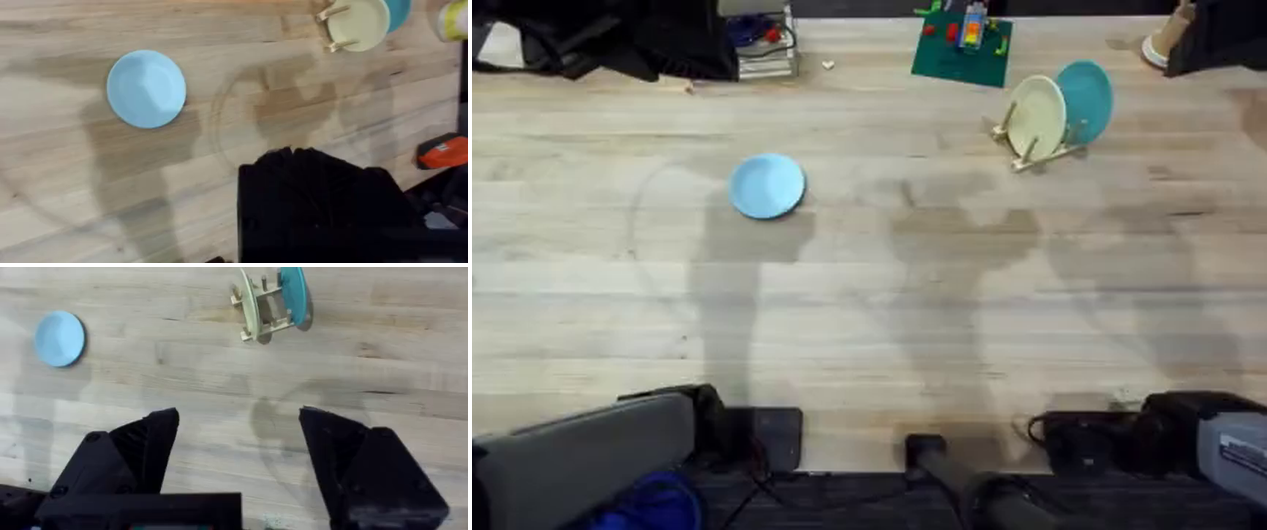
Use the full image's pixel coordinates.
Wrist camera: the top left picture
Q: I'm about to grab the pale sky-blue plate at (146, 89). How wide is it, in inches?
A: 4.5
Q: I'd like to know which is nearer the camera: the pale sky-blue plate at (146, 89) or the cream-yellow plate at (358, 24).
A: pale sky-blue plate
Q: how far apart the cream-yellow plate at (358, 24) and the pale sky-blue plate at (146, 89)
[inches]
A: 16.0
